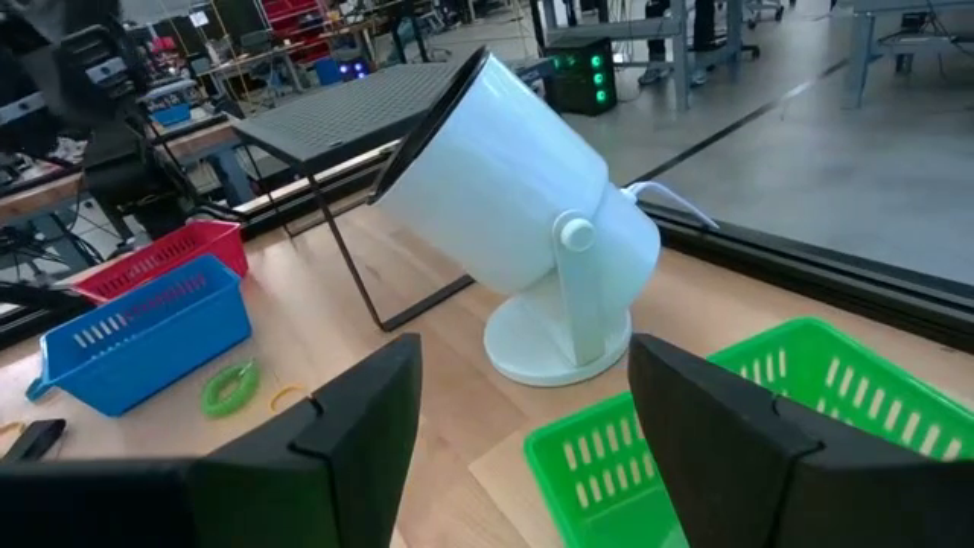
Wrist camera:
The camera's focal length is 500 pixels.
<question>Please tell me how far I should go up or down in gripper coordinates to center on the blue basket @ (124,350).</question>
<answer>Go 13.6 cm down.</answer>
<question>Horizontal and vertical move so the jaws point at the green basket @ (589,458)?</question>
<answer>Shift it 3.6 cm right and 10.3 cm down.</answer>
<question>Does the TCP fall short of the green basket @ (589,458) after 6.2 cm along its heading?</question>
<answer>Yes.</answer>
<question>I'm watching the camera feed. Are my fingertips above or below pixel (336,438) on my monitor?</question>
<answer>The fingertips appear above pixel (336,438) in the picture.</answer>
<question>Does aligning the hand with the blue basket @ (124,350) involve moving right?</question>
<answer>No.</answer>
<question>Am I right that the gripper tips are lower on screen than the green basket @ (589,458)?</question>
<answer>No.</answer>
